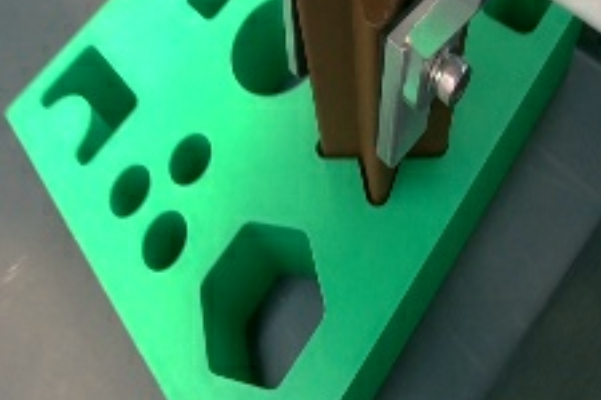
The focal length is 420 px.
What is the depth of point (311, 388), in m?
0.15
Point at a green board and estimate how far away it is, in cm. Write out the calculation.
Position in the image: (172, 137)
Opposite edges: (57, 56), (440, 284)
Apparent span = sqrt((440 - 57)**2 + (284 - 56)**2) = 446 px
Real span ~ 22.7 cm
Distance = focal length * real span / apparent span = 420 * 22.7 / 446 = 21.4 cm
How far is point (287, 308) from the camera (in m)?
0.21
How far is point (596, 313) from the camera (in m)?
0.16
